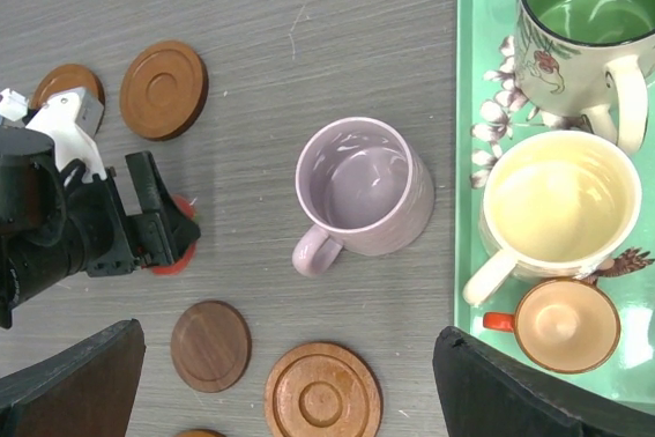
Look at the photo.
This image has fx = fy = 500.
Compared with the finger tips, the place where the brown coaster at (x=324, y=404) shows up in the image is lower.
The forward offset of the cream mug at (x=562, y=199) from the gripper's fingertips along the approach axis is 21.3 centimetres.
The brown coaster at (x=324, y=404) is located 31.5 centimetres from the end effector's fingertips.
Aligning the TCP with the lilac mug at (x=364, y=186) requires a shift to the right.
